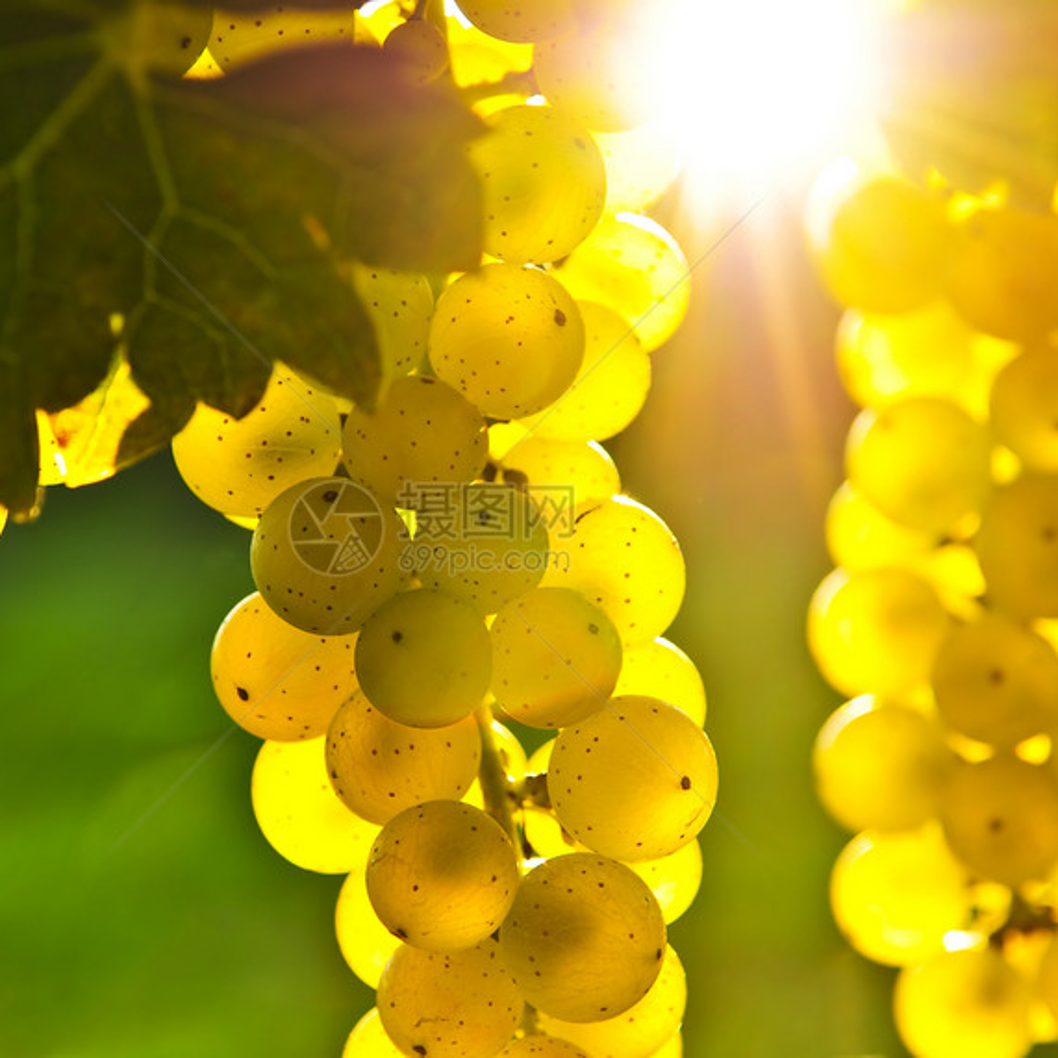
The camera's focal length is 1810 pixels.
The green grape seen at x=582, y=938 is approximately 1.5 cm in width.
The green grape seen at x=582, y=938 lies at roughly 16.0 cm from the camera.
